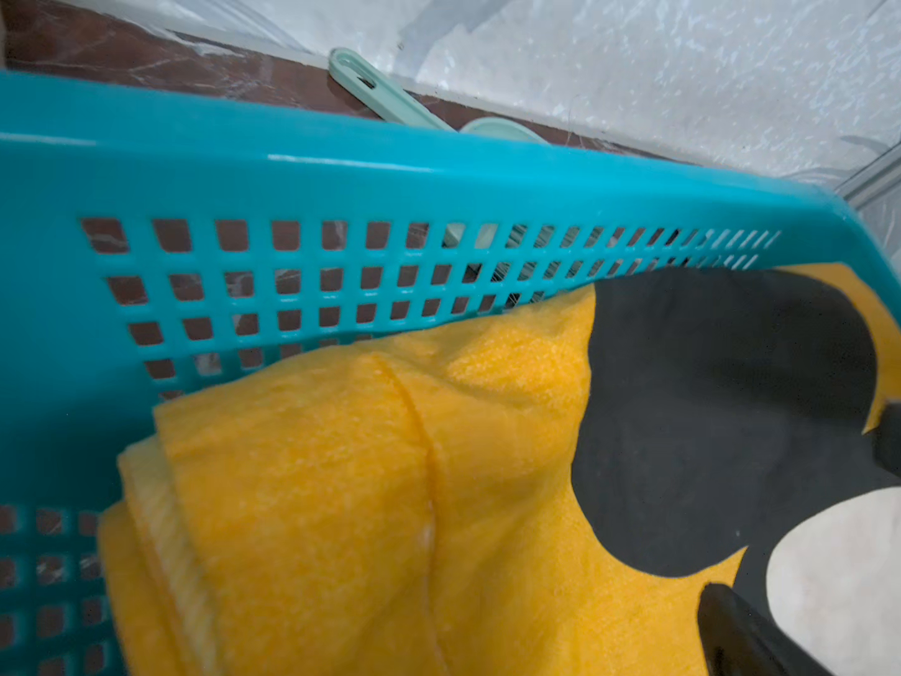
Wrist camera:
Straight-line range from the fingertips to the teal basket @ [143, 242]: 103 mm.
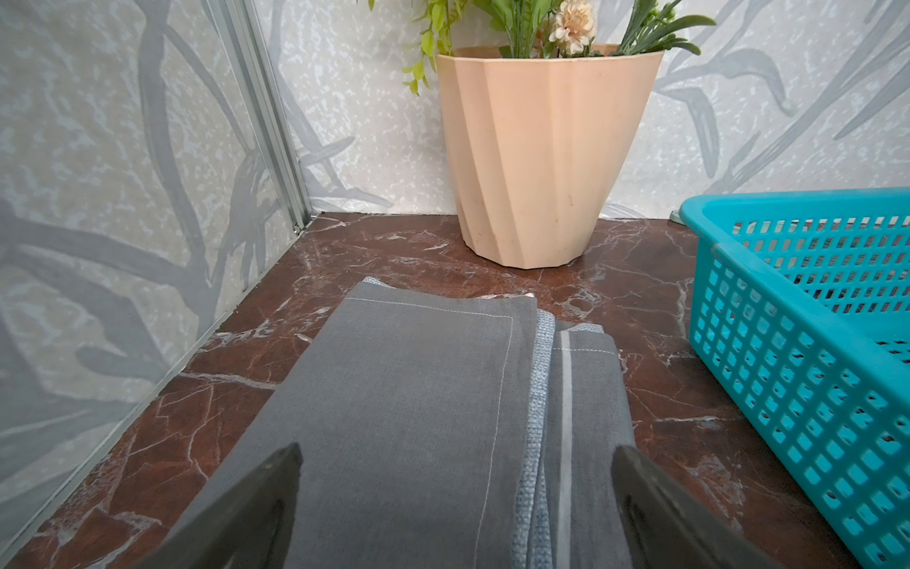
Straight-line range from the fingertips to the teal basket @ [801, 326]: 165 mm.
